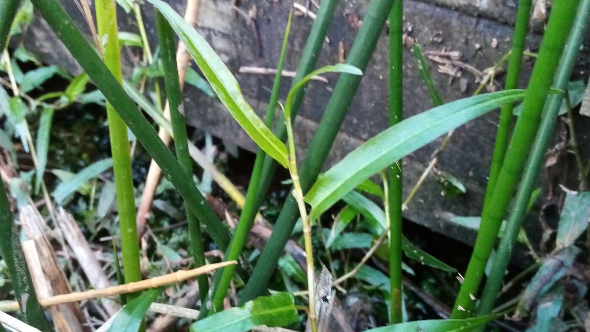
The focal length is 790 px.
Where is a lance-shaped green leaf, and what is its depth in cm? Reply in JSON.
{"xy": [399, 146], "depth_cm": 33.8}
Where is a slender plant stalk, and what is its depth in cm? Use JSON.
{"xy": [396, 119], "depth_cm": 43.4}
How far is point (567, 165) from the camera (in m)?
0.59
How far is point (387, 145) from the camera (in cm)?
34.2
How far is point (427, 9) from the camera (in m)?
0.60
